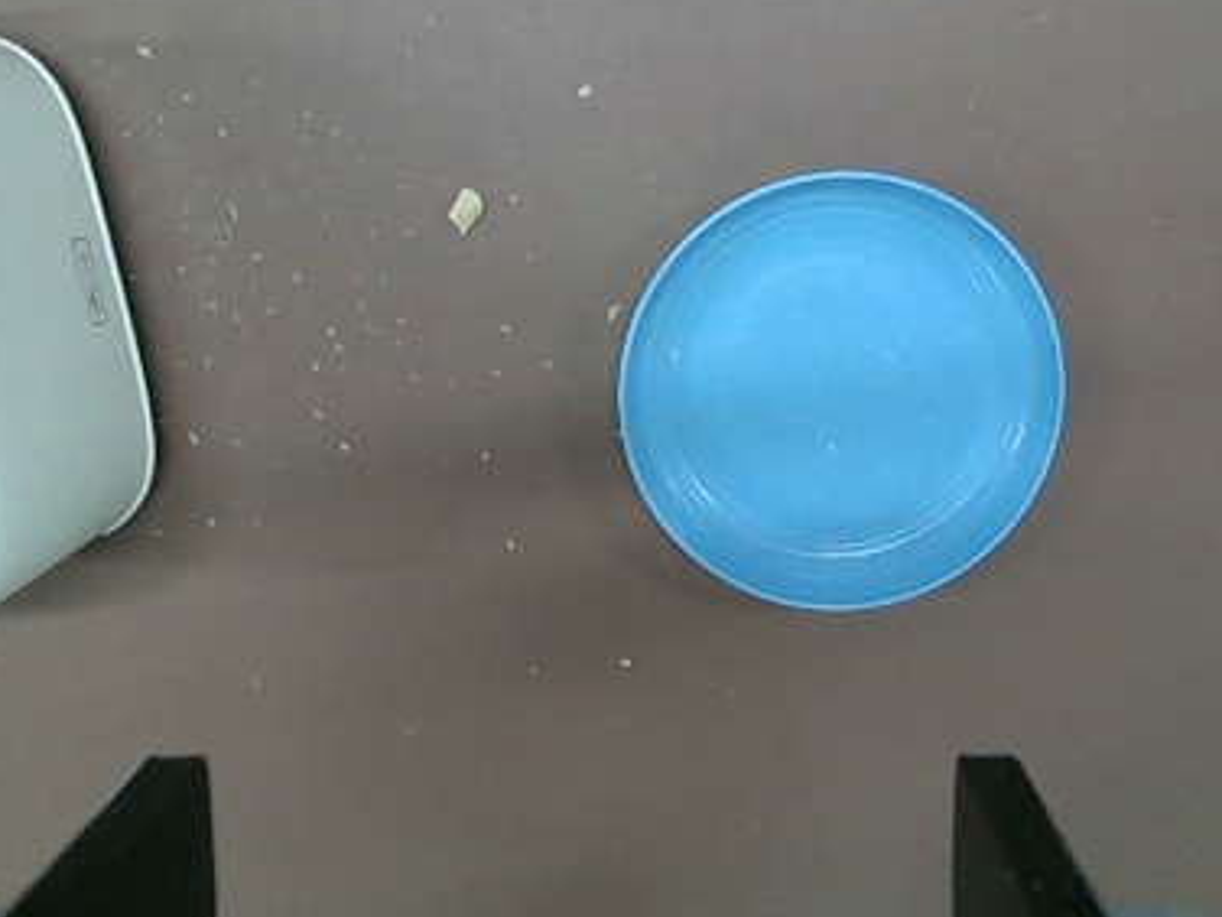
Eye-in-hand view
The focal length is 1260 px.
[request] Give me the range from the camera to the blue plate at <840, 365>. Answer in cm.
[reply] 57.4
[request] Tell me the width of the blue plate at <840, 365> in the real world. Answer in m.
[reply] 0.199
